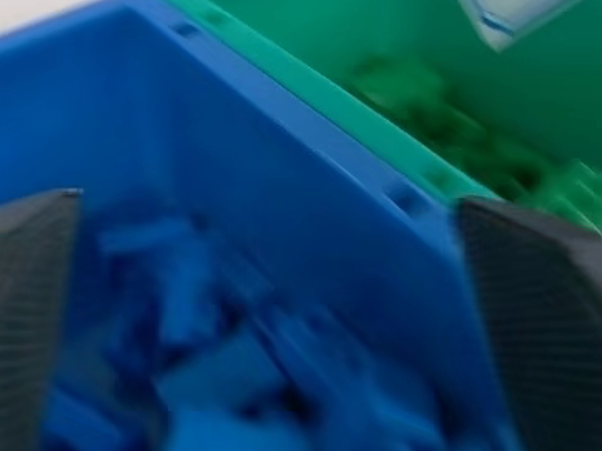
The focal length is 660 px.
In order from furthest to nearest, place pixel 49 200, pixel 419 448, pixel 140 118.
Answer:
pixel 140 118 > pixel 419 448 > pixel 49 200

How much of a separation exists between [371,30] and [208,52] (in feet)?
0.384

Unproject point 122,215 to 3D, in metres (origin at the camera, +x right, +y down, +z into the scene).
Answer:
(-0.063, -0.003, 0.226)

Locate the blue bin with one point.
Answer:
(22, 148)

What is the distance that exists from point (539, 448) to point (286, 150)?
0.102 meters

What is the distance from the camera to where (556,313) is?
78mm

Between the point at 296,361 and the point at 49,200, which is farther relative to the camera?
the point at 296,361

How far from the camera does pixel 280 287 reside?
20.4 cm

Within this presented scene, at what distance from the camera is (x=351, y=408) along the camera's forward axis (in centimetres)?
16.0

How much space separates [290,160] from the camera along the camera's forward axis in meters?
0.169

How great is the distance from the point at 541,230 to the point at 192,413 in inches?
4.29

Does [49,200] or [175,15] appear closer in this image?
[49,200]

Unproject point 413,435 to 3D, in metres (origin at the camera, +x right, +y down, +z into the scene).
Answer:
(0.024, 0.046, 0.152)

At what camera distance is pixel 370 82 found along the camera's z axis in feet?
0.902

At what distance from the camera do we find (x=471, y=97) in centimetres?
27.8

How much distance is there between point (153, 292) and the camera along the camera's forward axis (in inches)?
7.80

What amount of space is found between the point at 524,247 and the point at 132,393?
135 mm

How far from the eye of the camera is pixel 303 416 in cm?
17.1
